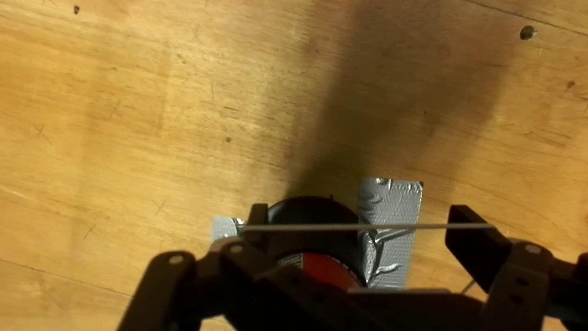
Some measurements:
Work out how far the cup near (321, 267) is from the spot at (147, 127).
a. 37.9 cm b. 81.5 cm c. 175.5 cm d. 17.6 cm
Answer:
d
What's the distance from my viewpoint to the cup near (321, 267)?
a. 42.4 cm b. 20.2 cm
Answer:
b
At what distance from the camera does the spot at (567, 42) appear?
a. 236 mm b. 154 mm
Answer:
a
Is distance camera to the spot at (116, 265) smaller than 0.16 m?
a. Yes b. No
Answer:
b
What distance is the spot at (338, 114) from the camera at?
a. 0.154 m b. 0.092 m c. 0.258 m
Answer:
c
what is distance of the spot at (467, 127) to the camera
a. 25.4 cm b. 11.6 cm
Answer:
a
